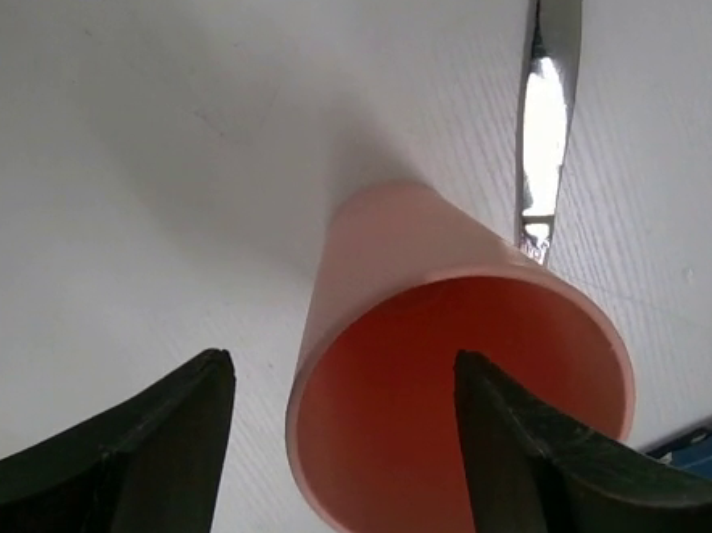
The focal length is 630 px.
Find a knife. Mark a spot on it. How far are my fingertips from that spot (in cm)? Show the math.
Where the fingertips would meet: pixel (342, 362), depth ≈ 14.9 cm
Knife: pixel (553, 34), depth ≈ 24.0 cm
Forward = object depth − fingertip depth = 24.0 − 14.9 = 9.1 cm
Right of the fingertips ≈ 7.7 cm
Down from the fingertips ≈ -11.6 cm
Distance = √(forward² + right² + down²) = √(9.1² + 7.7² + (-11.6)²) = 16.6 cm
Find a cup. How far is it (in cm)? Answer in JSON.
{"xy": [397, 477], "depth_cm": 18.7}
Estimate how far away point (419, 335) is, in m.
0.254
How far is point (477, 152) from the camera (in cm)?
25.7
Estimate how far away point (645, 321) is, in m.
0.296
